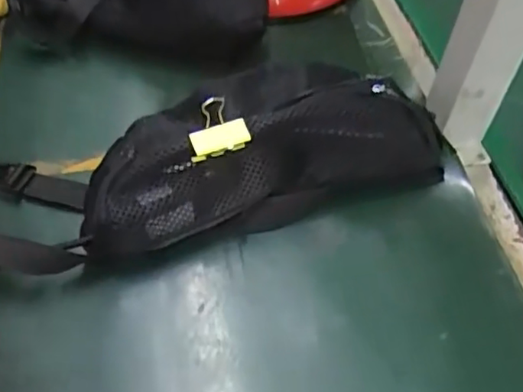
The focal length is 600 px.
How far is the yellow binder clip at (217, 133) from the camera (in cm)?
42.3
